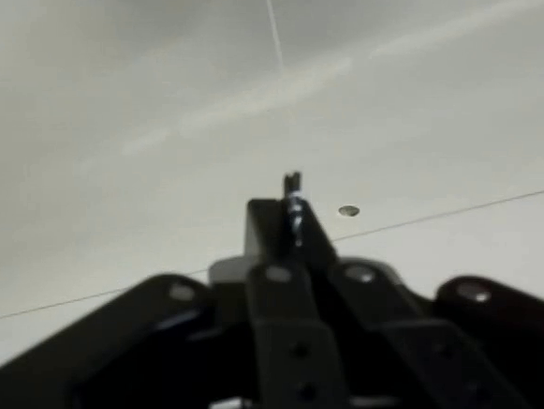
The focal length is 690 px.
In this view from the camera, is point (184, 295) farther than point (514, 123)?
No

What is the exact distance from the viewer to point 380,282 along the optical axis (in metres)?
0.132

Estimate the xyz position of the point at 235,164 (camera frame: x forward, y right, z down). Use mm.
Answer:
(444, -24, -26)

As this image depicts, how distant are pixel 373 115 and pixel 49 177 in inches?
8.47

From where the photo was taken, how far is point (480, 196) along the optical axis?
0.479 metres

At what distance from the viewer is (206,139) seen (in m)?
0.424

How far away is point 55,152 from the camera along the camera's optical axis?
42.9 cm

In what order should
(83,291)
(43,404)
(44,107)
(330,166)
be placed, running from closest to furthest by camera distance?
(43,404), (44,107), (330,166), (83,291)

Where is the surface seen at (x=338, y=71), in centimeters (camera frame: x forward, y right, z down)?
(38.0, 3.5, -7.2)

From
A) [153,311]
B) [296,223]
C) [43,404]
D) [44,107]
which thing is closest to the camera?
[43,404]

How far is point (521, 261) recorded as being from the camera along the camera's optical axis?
0.463 meters

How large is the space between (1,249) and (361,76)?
31.9cm

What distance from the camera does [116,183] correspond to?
45.8 cm

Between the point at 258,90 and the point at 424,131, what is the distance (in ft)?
0.339

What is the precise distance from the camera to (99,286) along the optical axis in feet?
1.905

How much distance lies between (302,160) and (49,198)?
0.180m

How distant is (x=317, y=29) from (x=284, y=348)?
0.278 m

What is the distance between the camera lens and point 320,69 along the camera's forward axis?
37.8 centimetres

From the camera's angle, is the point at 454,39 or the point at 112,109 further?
the point at 112,109

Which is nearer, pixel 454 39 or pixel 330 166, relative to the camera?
pixel 454 39

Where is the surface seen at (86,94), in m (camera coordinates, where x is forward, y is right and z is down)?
(0.387, -0.107, -0.064)

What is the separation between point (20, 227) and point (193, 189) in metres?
0.145

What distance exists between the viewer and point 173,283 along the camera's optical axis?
0.399 feet
